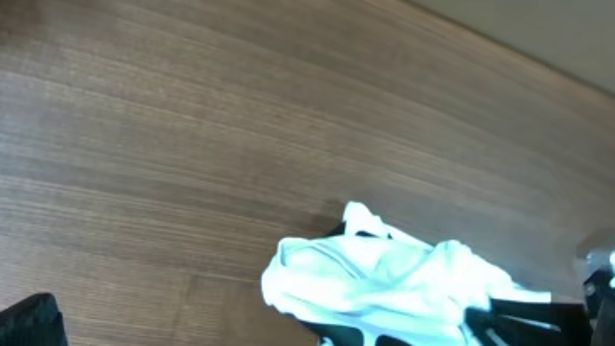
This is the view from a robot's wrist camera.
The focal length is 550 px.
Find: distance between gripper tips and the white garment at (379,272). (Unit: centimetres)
30.1

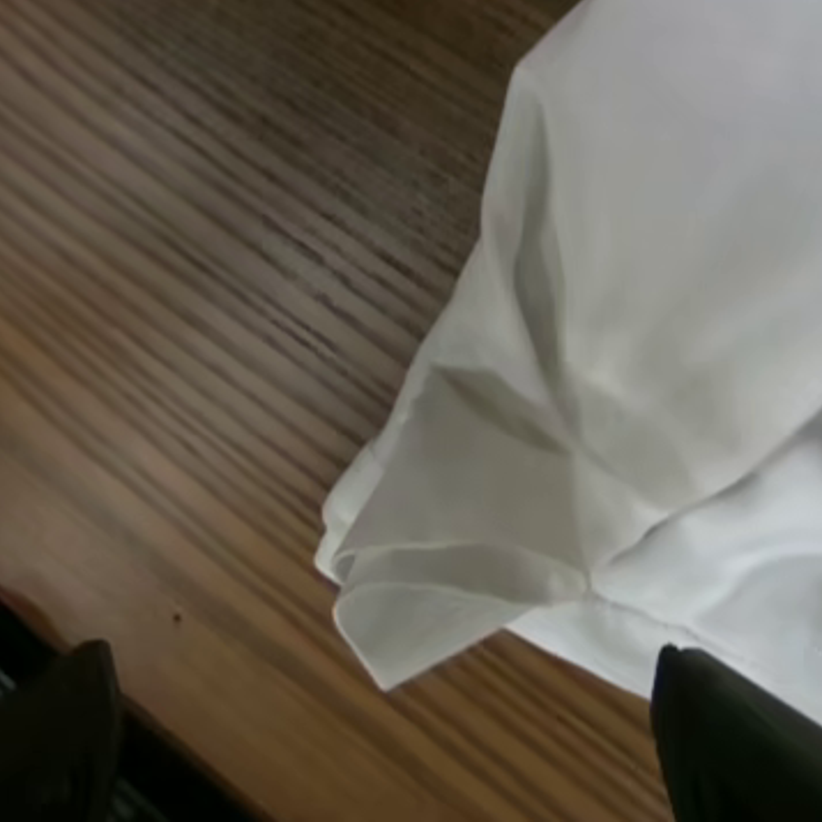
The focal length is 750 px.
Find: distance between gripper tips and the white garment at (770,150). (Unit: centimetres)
9.0

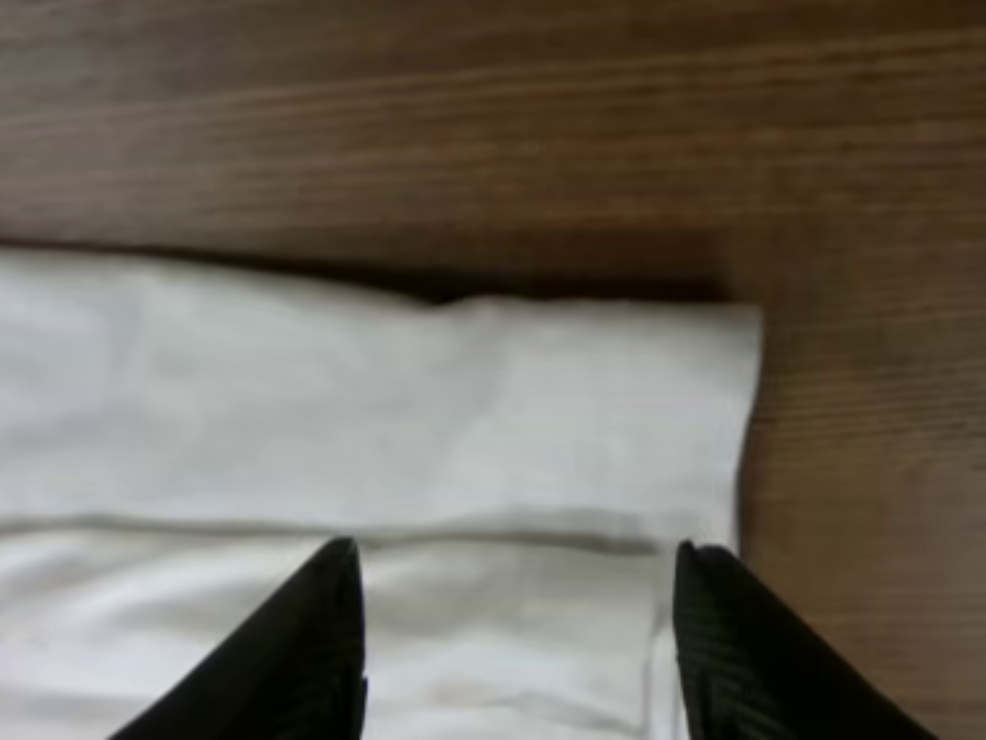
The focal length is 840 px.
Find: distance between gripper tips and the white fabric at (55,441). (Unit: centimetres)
14.6

